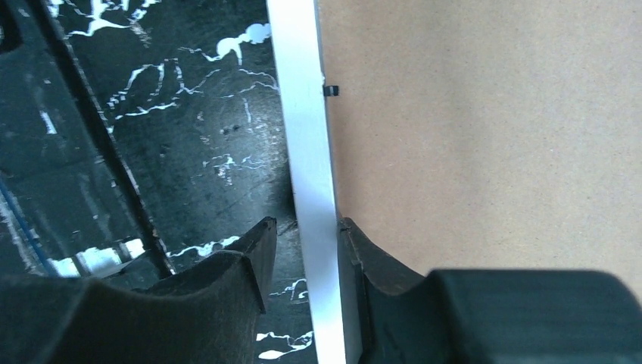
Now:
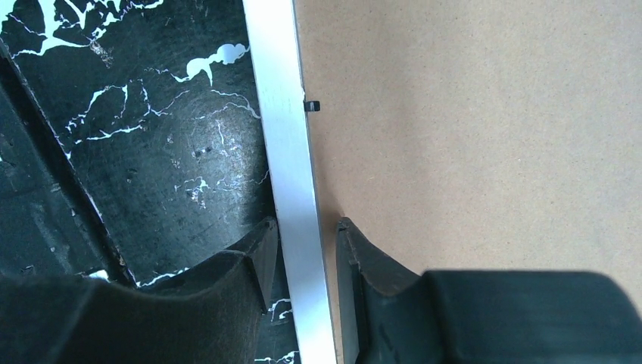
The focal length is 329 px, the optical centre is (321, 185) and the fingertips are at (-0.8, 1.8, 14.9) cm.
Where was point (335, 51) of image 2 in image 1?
[355, 35]
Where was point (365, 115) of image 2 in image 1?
[384, 100]
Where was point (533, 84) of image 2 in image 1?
[570, 68]
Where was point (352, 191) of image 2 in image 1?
[370, 177]
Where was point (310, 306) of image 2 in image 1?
[326, 293]
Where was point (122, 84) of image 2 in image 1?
[158, 63]
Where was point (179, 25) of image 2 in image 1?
[212, 5]
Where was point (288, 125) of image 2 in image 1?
[307, 109]
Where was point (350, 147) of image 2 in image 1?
[369, 133]
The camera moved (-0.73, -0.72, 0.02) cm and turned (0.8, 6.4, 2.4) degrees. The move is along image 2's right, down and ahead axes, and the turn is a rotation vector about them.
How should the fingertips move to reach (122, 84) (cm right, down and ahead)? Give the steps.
Same point in image 1: (158, 63)
Lens distortion: small
With the camera's turn undone = (158, 63) rotated by (-0.8, -6.4, -2.4) degrees = (105, 68)
Disparity in x = 105 - 122 = -17 px
Pixels from centre = 105 - 321 = -216 px
Depth = (focal length × move right - pixels from centre × move ahead) / disparity = (329 × (-0.73) - (-216) × 0.02) / (-17) = (-240.17 - (-4.32)) / (-17) = -235.85 / (-17) = 13.9 cm
Right of the camera = (x - centre x) × depth / focal length = (122 - 321) × 13.9 / 329 = -8.4 cm
Down from the camera = (y - centre y) × depth / focal length = (84 - 185) × 13.9 / 329 = -4.3 cm
From the fingertips = (right, down, depth) - fingertips = (-8.4, -4.3, 13.9) - (-0.8, 1.8, 14.9) = (-7.6, -6.1, -1.0) cm
Between the fingers? no
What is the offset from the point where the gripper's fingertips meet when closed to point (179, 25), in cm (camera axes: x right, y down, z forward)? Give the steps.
Same point in image 1: (212, 5)
Lens distortion: small
With the camera's turn undone = (212, 5) rotated by (-0.8, -6.4, -2.4) degrees = (163, 8)
Disparity in y = 8 - 25 = -17 px
Pixels from centre = 8 - 185 = -177 px
Depth = (focal length × move down - pixels from centre × move ahead) / disparity = (329 × (-0.72) - (-177) × 0.02) / (-17) = (-236.88 - (-3.54)) / (-17) = -233.34 / (-17) = 13.7 cm
Right of the camera = (x - centre x) × depth / focal length = (179 - 321) × 13.7 / 329 = -5.9 cm
Down from the camera = (y - centre y) × depth / focal length = (25 - 185) × 13.7 / 329 = -6.7 cm
From the fingertips = (right, down, depth) - fingertips = (-5.9, -6.7, 13.7) - (-0.8, 1.8, 14.9) = (-5.1, -8.5, -1.2) cm
Between the fingers? no
